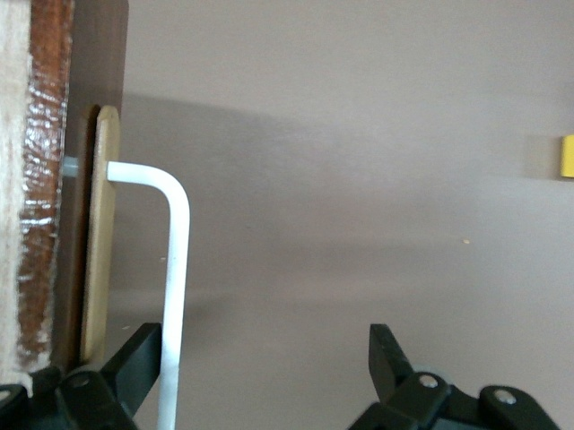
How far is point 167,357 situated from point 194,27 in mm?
267

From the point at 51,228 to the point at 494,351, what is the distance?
45.7cm

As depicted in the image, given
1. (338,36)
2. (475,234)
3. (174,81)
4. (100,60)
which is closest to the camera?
(100,60)

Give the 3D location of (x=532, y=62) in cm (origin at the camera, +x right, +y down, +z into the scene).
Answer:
(28.4, -18.4, 40.4)

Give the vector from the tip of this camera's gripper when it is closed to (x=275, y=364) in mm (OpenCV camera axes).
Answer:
(-3, 72, 157)

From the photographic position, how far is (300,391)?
1.079 feet

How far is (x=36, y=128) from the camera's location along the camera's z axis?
9.6 cm

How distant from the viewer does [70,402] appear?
9.5 cm

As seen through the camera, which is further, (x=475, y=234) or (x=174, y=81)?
(x=475, y=234)

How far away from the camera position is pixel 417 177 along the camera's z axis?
361 millimetres

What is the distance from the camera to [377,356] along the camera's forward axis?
0.137 m

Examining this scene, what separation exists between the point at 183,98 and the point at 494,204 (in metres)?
0.350

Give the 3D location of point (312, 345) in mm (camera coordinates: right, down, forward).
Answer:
(22, 121, 331)

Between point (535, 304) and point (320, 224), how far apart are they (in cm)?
30.1

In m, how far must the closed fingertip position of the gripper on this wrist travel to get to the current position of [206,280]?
0.149

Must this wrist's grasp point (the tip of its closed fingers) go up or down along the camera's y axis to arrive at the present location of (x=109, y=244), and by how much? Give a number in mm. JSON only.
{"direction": "up", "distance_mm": 52}

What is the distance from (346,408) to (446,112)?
12.77 inches

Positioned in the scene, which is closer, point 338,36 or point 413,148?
point 338,36

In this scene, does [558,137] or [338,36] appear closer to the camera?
[338,36]

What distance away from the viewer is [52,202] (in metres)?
0.100

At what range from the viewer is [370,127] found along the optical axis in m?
0.343

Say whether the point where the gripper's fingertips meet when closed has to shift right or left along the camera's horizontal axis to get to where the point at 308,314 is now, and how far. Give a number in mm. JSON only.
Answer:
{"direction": "right", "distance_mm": 28}

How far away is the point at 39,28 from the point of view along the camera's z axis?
0.308ft

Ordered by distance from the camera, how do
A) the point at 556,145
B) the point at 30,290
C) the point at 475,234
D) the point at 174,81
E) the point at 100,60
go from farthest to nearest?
the point at 556,145 → the point at 475,234 → the point at 174,81 → the point at 100,60 → the point at 30,290

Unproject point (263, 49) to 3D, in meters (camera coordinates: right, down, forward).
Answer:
(-0.024, -0.151, 0.308)

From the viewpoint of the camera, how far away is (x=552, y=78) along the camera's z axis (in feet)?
1.360

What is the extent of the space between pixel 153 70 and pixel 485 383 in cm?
47.4
